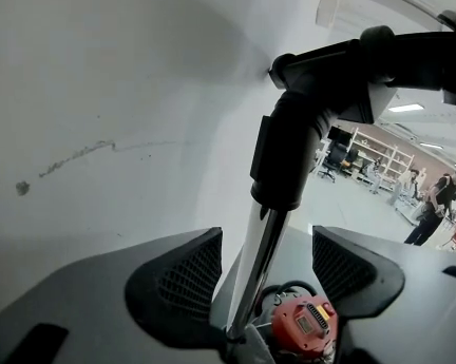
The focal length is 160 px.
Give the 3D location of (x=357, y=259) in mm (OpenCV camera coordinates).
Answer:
(60, 42, 61)

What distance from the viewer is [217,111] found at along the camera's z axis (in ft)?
0.444

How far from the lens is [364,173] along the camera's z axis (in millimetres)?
3986

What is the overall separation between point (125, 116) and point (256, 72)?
0.153 meters

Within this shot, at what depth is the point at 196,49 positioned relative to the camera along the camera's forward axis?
0.078 m

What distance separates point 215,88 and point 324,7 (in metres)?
0.452

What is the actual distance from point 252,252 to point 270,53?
0.235m

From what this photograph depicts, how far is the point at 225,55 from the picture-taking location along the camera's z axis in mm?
101

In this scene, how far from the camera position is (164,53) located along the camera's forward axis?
0.064 metres

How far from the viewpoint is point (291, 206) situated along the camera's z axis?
10.5cm

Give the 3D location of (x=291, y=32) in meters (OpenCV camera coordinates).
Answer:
(0.090, -0.244, 0.175)

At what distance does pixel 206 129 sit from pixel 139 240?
0.334 feet

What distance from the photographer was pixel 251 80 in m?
0.159

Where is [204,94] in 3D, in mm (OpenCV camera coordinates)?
(-20, -63, 108)

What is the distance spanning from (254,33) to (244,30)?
0.024m

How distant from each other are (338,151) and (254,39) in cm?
452.2

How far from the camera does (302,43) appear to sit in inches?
10.22

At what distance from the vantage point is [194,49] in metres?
0.077
